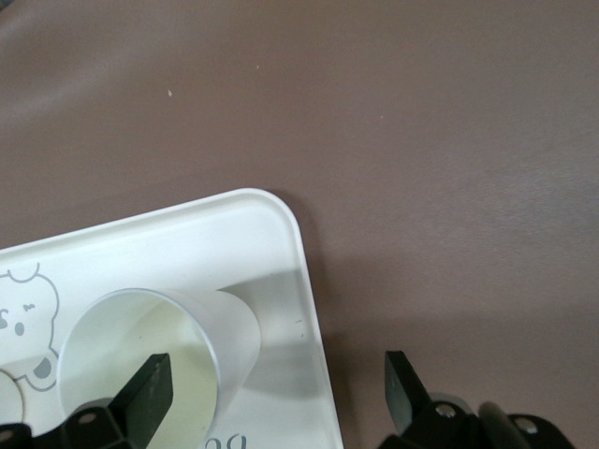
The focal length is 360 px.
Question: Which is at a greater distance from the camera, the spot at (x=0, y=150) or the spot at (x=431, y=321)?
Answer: Probably the spot at (x=0, y=150).

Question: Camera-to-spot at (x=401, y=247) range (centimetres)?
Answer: That's 21.3 cm.

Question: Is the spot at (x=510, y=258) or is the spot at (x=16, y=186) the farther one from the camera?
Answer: The more distant is the spot at (x=16, y=186).

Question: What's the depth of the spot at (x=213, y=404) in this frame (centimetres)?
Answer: Approximately 21.7 cm.

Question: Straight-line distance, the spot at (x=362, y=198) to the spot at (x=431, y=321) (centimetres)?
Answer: Approximately 8.2 cm.

